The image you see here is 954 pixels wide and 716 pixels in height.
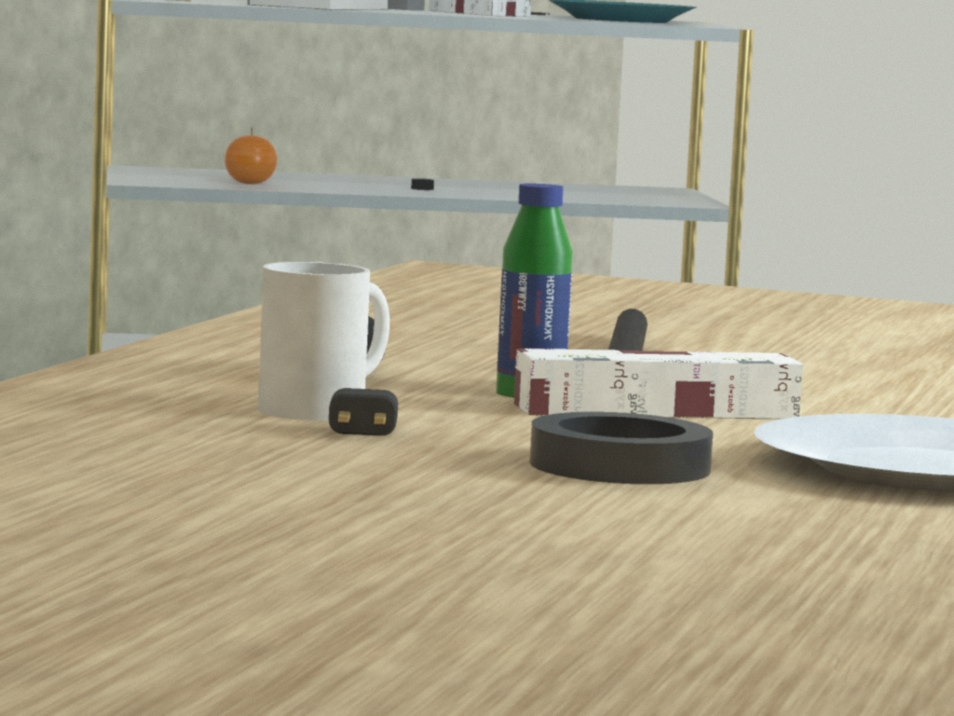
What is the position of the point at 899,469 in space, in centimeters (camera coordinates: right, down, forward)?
(25.3, 6.7, 171.0)

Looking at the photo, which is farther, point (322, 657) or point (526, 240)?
point (526, 240)

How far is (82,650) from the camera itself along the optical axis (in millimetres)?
1205

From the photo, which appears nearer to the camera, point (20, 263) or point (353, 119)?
point (20, 263)

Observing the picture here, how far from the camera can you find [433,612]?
4.276 feet

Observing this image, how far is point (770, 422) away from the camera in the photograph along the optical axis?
5.829 ft

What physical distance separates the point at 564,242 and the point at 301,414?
23.8 centimetres

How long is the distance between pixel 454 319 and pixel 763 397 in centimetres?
48.1

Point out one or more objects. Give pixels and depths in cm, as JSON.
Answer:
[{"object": "bottle", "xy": [534, 281], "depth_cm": 191.9}]

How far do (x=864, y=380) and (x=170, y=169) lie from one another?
74.73 inches

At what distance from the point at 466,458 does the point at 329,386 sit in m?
0.143

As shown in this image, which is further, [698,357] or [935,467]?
[698,357]

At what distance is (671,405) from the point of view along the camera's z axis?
1.882m

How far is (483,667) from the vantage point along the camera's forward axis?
1.209 meters

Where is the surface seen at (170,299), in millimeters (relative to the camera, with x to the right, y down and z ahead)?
(-671, -128, 6260)

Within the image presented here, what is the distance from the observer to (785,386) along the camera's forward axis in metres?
1.896

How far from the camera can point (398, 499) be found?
1.564 metres

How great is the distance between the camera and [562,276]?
75.83 inches
